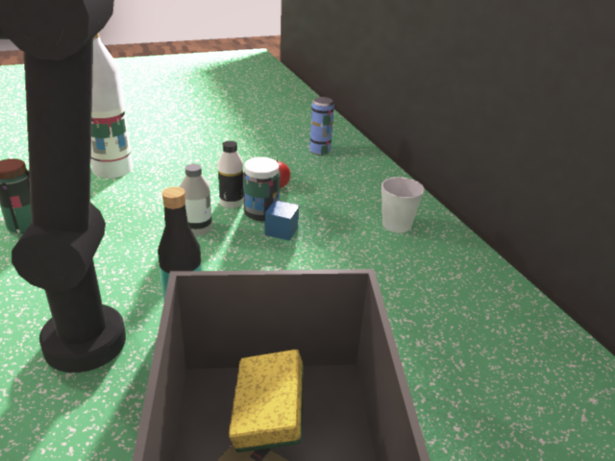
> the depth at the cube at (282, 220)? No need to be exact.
1.1 metres
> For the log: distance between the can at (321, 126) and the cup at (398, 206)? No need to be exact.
0.4 metres
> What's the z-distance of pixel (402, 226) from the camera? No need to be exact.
1.1 metres
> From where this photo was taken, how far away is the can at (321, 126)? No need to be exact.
1.3 metres
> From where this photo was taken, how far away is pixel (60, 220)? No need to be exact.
0.7 metres
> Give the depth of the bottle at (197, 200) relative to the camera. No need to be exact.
1.0 metres
